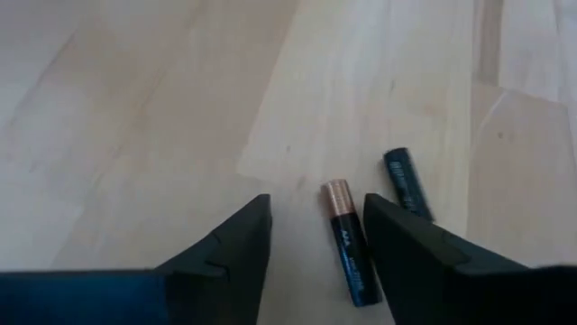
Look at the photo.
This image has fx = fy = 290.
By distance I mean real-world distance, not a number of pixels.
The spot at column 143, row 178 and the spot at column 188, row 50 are 2.1 inches apart.
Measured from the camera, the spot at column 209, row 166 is 3.8 inches away.
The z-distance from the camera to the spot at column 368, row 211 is 3.9 inches.
